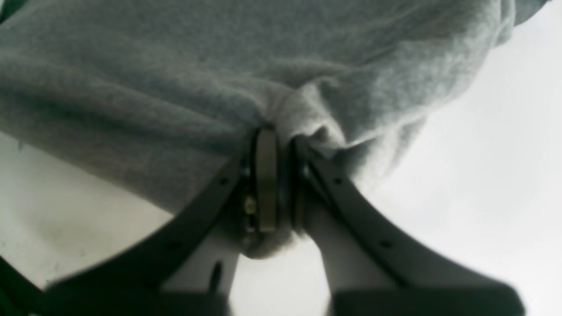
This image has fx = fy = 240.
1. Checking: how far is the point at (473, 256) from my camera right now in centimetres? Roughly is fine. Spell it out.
twenty-one centimetres
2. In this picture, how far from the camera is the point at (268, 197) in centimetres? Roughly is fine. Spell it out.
nine centimetres
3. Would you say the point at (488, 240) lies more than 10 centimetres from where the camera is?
yes
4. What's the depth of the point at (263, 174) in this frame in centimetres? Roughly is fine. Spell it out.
nine centimetres
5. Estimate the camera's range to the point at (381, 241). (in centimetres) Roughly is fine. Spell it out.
six centimetres
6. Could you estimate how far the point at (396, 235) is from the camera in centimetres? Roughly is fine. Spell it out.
six centimetres
